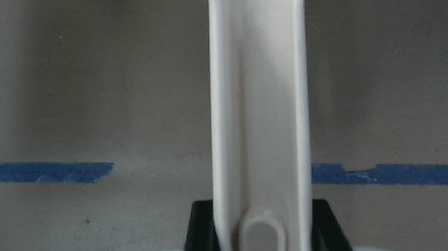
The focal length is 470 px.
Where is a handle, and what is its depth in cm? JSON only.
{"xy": [258, 82], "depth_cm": 16.0}
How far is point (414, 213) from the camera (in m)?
0.23
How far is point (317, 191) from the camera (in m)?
0.23
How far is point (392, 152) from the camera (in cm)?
23.0
